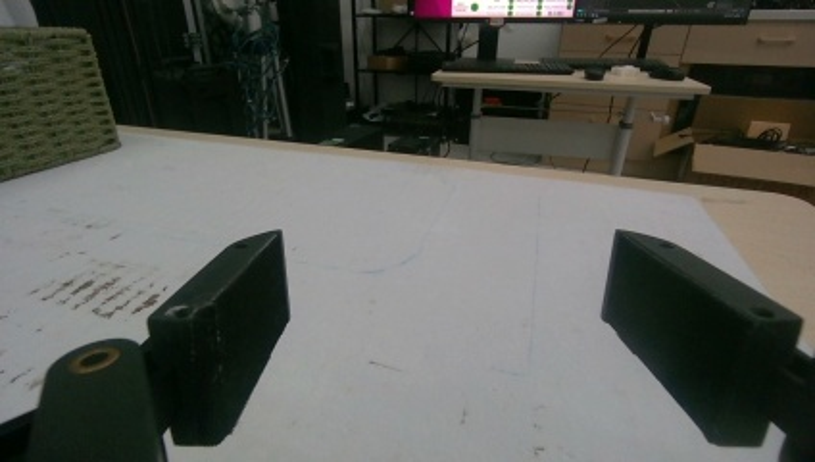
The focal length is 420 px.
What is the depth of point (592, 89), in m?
1.17
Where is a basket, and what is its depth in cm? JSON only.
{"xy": [58, 126], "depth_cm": 40.3}
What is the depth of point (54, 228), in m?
0.29
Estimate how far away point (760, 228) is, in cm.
34.2
